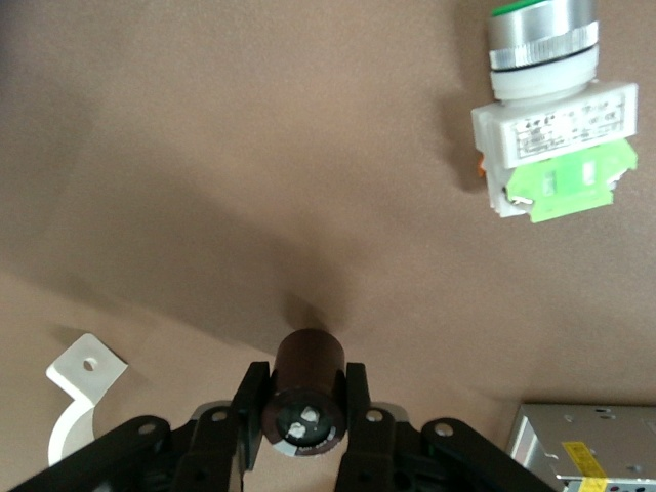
distance from pixel (29, 140) to the capacitor at pixel (308, 362) is roughly 13 centimeters
The direct distance between pixel (331, 47) and pixel (511, 274) works out to 11 centimeters.
Relative to the camera, the capacitor at pixel (308, 362) sits at a depth of 15 centimeters.
The z-distance from the camera to pixel (475, 172) is 15 centimeters.
The distance of pixel (336, 413) from pixel (475, 172) is about 10 centimeters.
